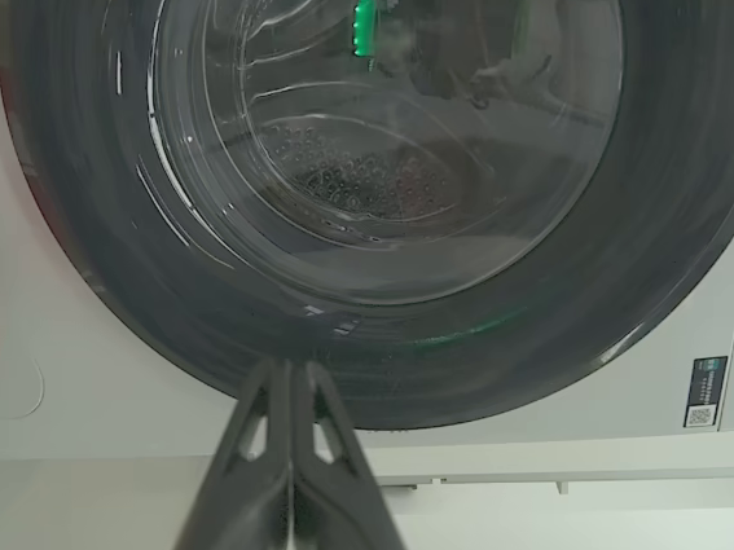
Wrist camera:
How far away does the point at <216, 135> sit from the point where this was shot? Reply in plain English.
Around 17.9 in.
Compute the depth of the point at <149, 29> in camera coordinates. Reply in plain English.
Roughly 16.0 in.
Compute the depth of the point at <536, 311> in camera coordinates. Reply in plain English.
Around 17.7 in.
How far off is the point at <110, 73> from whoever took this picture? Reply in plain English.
About 15.8 in from the camera.
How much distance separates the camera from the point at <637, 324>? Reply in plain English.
About 17.0 in.
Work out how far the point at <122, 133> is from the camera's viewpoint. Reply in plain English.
Approximately 16.4 in.
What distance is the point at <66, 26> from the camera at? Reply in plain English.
Close to 15.2 in.
